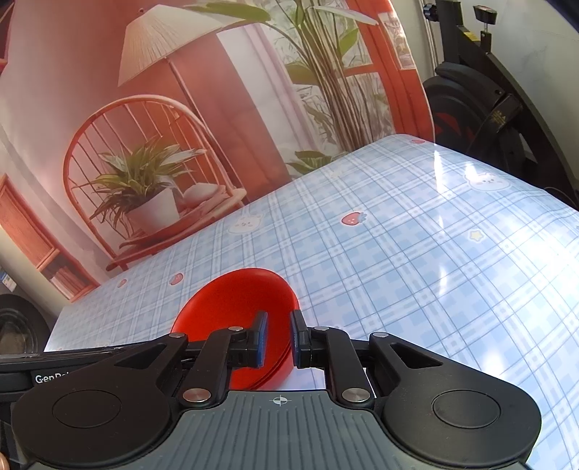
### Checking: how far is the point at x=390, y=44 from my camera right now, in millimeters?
It's about 439 millimeters away.

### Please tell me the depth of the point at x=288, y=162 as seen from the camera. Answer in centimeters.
Estimated at 61.6 centimeters.

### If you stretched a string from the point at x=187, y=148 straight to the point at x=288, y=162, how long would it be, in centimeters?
My estimate is 23.7 centimeters.

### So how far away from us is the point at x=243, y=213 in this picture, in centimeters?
Maybe 46.5 centimeters.

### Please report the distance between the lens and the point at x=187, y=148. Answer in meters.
Roughly 0.546 meters.

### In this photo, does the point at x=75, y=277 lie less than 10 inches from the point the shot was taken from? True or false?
False

